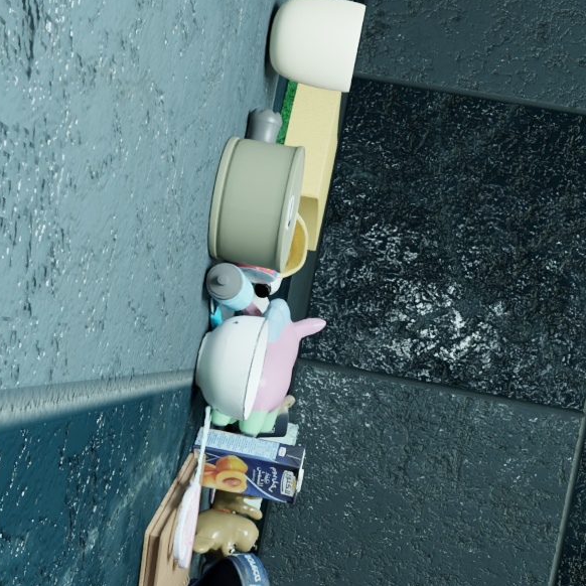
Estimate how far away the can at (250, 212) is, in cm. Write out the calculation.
Edges: (266, 141), (243, 264)
Real span ≈ 12.5 cm
Span in pixels = √((266 - 243)² + (264 - 141)²) = 125 px
Focal length ≈ 920 px
Distance = focal length · real span / span in pixels = 920 · 12.5 / 125 = 92.0 cm
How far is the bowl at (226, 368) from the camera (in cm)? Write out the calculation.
Edges: (252, 316), (235, 421)
Real span ≈ 11.5 cm
Span in pixels = √((252 - 235)² + (421 - 316)²) = 106 px
Distance = focal length · real span / span in pixels = 920 · 11.5 / 106 = 99.8 cm
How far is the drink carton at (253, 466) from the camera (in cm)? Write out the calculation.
Edges: (206, 458), (303, 475)
Real span ≈ 11.6 cm
Span in pixels = √((303 - 206)² + (475 - 458)²) = 98 px
Distance = focal length · real span / span in pixels = 920 · 11.6 / 98 = 108.9 cm
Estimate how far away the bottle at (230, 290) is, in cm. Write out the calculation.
Edges: (206, 288), (253, 288)
Real span ≈ 5.0 cm
Span in pixels = 253 - 206 = 47 px
Distance = focal length · real span / span in pixels = 920 · 5.0 / 47 = 97.9 cm
